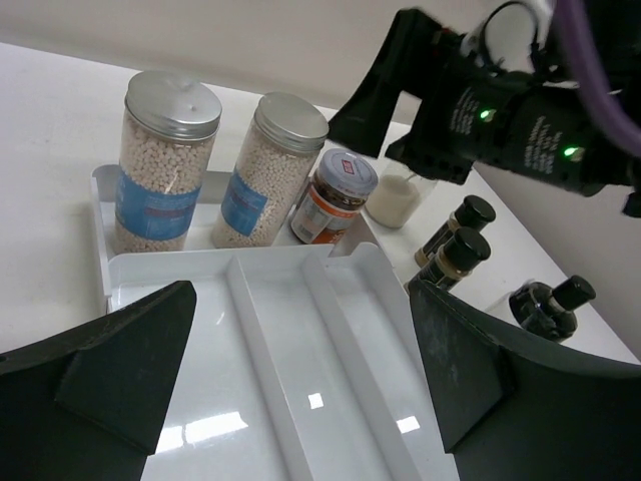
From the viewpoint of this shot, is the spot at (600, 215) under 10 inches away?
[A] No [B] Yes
A

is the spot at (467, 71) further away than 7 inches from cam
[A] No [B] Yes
B

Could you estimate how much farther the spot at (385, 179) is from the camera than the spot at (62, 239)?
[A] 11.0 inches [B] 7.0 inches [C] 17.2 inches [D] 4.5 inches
B

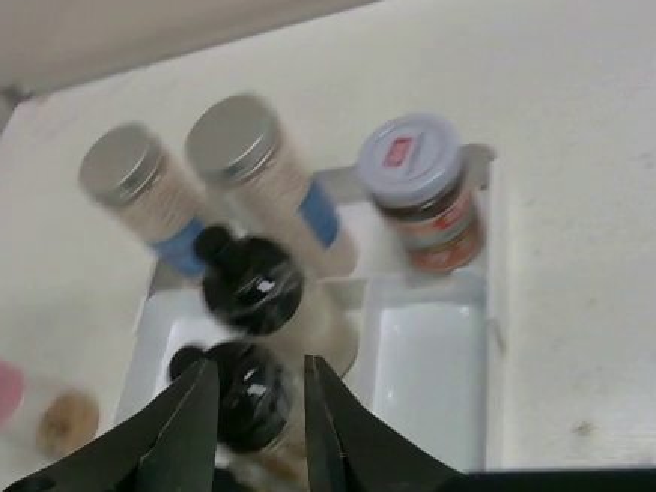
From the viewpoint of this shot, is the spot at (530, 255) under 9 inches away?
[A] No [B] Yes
A

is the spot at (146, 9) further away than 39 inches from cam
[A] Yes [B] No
B

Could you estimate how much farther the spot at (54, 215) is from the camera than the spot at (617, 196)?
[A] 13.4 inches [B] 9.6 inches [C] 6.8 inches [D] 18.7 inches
B

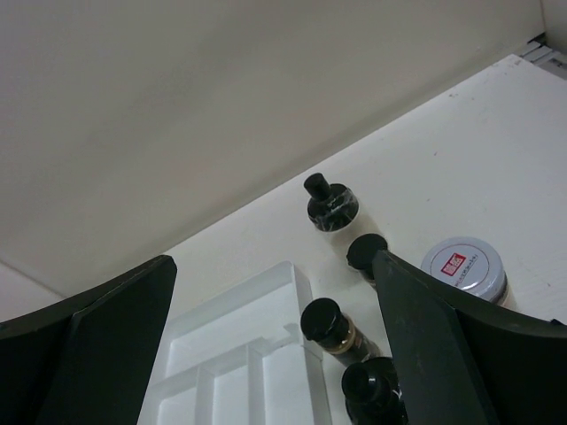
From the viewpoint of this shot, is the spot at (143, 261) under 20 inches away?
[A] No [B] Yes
A

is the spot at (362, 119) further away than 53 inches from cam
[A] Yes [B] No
B

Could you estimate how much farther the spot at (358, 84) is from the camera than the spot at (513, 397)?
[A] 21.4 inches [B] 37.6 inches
A

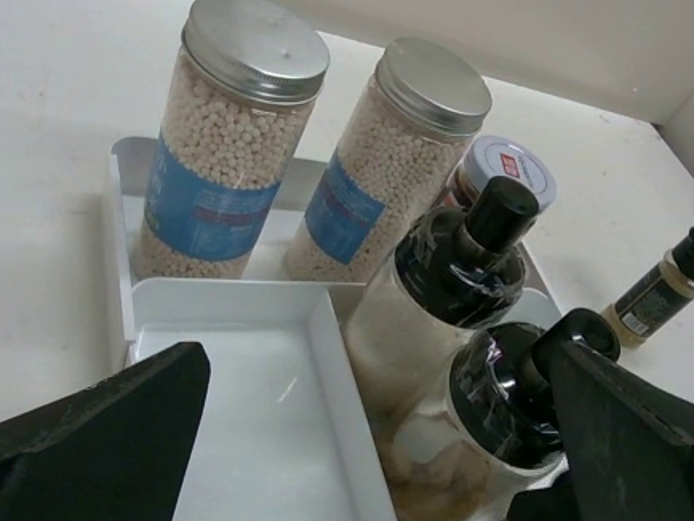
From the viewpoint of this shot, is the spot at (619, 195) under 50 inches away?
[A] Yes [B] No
A

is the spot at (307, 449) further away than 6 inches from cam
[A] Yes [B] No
A

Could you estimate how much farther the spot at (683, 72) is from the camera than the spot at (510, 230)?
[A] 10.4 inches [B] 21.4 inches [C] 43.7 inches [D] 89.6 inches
B

